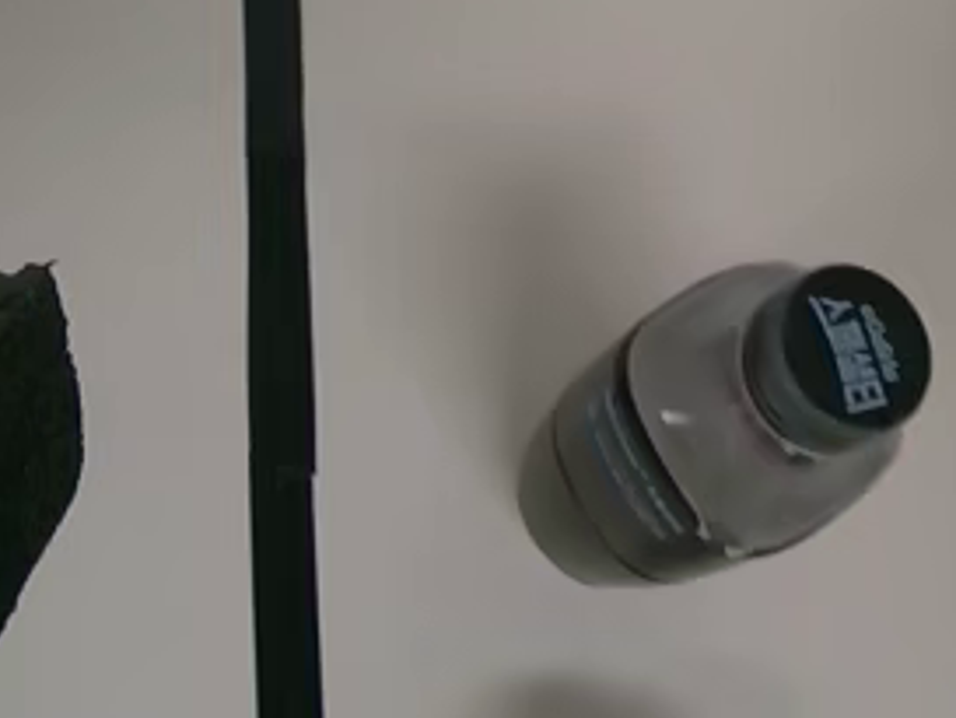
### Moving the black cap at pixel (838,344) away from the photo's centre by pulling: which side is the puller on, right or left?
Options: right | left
right

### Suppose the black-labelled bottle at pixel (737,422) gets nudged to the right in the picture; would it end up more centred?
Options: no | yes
no

